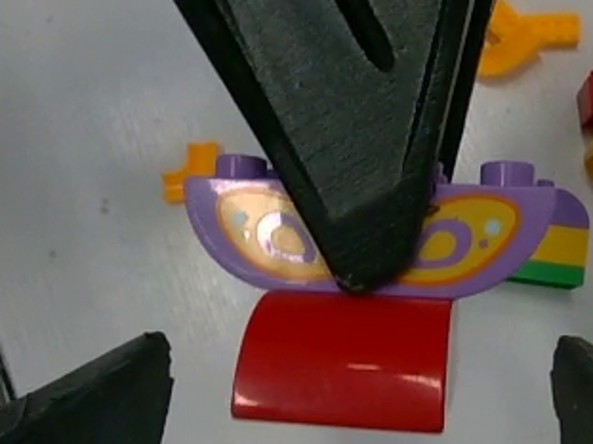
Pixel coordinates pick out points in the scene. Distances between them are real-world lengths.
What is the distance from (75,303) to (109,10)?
17.3 cm

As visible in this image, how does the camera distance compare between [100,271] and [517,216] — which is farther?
[100,271]

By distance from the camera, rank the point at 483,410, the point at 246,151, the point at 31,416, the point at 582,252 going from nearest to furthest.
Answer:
the point at 31,416, the point at 582,252, the point at 483,410, the point at 246,151

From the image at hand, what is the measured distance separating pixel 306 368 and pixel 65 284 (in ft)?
1.16

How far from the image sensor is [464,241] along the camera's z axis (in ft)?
0.39

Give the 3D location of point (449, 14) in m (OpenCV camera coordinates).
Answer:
(0.024, -0.032, 0.116)

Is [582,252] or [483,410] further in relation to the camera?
[483,410]

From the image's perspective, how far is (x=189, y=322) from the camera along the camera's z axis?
425 mm

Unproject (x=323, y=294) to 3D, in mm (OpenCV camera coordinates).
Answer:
(5, 12, 124)

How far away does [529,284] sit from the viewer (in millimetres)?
394

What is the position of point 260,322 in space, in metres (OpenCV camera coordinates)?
(-0.005, 0.016, 0.119)

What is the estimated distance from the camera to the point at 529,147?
40.5 cm

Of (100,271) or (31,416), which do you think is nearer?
(31,416)

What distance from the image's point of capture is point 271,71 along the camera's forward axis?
0.398 ft

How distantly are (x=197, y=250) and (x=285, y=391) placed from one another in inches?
12.70

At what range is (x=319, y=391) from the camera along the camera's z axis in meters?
0.11

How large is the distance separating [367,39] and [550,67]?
32.4 cm

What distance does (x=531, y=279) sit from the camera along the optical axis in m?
0.36

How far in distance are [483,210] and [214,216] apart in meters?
0.04

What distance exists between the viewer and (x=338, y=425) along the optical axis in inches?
4.37

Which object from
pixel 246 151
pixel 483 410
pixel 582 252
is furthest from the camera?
pixel 246 151

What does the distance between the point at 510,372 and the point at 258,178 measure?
29.8 cm

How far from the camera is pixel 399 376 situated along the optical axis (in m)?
0.11
